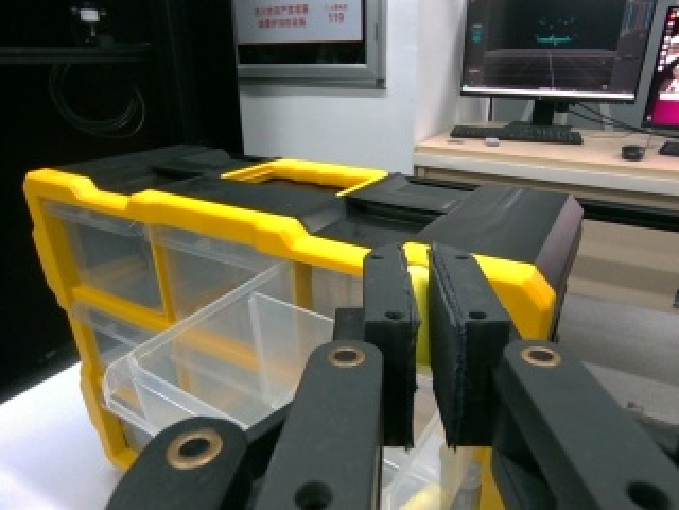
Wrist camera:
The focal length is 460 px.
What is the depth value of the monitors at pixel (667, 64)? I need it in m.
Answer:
about 1.325m
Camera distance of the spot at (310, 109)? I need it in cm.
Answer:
about 157.2cm
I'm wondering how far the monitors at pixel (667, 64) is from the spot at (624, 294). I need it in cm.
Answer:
about 71.5cm
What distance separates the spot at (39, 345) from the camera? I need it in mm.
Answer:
about 1475mm
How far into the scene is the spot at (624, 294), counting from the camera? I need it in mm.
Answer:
about 1311mm
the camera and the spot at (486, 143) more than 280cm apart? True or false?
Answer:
false
